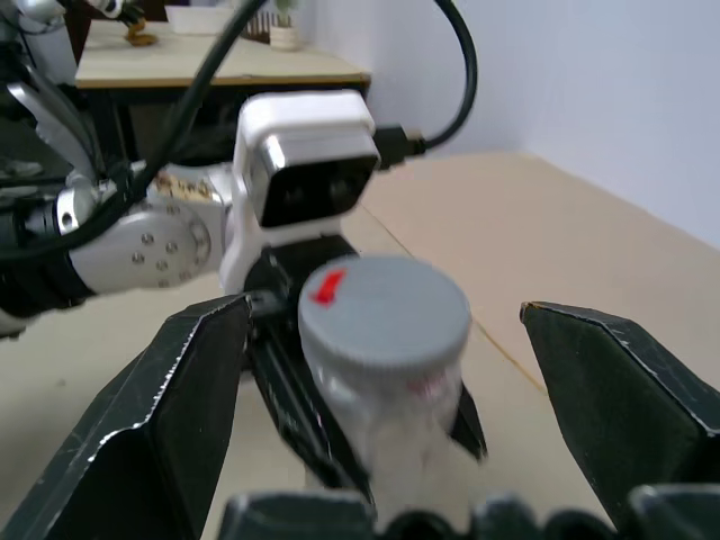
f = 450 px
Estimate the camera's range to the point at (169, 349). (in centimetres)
Its depth is about 6.8 centimetres.
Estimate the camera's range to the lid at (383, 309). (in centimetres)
Its depth is about 11.7 centimetres.
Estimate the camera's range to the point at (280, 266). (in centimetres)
Its depth is about 17.3 centimetres.
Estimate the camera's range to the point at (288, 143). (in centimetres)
Its depth is about 14.5 centimetres.
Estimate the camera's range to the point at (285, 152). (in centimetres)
Its depth is about 14.3 centimetres.
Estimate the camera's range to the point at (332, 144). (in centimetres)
Its depth is about 14.9 centimetres.
